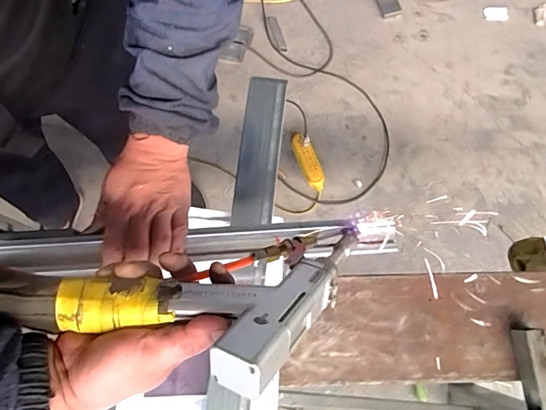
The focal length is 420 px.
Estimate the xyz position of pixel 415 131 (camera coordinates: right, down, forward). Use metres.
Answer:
(0.465, -0.240, 1.375)

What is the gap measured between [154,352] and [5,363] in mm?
99

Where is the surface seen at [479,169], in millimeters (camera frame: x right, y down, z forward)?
(664, -116, 1357)

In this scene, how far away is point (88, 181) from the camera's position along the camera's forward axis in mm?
1312

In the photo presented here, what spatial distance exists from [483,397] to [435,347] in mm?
571

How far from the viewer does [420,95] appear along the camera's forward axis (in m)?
1.379

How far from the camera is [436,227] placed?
1.286 m

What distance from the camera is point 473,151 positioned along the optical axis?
4.445 feet

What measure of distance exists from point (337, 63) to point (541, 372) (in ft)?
3.694

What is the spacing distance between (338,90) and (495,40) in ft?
1.896

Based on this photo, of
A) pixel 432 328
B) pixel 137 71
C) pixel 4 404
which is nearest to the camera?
pixel 4 404

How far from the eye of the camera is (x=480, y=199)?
1.332m

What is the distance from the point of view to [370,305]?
596mm

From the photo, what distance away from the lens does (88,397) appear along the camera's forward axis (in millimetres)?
301

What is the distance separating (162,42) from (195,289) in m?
0.241

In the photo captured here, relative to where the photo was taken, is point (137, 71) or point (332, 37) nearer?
point (137, 71)

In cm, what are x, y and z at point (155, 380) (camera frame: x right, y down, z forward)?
(-8.8, 13.2, 31.5)

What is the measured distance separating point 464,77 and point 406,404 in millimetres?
1064

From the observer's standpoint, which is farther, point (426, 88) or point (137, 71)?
point (426, 88)

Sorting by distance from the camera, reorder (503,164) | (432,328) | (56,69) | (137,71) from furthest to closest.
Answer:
(503,164)
(432,328)
(56,69)
(137,71)

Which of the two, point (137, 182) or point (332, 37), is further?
point (332, 37)

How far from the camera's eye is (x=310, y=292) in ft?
1.119

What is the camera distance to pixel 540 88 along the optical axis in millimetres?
1442
